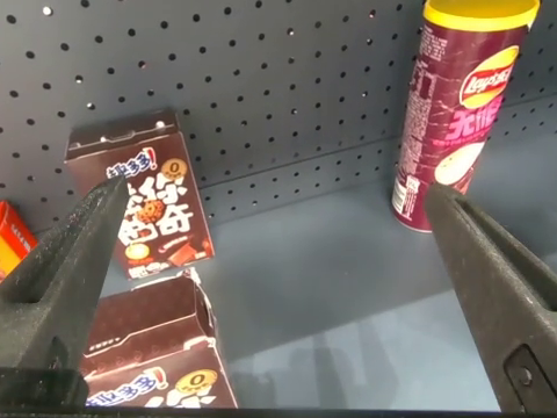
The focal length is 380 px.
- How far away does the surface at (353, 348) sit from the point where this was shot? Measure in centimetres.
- 31.4cm
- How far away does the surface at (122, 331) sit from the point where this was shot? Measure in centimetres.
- 15.6cm
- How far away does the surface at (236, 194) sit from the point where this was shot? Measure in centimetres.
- 40.6cm
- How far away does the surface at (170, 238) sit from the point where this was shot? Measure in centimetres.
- 35.3cm
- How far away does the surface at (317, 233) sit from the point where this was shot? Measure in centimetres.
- 40.7cm
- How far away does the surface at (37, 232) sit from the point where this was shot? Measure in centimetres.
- 35.9cm
